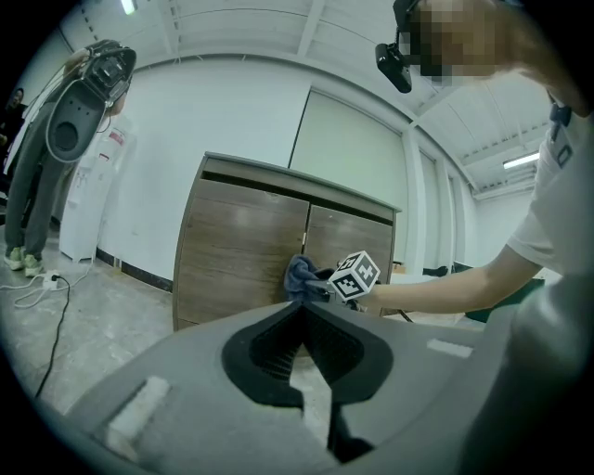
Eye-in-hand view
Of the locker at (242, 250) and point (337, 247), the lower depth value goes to the locker at (242, 250).
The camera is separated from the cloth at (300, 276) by 39 centimetres.
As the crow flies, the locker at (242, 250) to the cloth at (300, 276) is 18 centimetres.
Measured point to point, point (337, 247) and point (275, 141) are 103 centimetres apart.
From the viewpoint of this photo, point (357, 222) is 48 centimetres away.
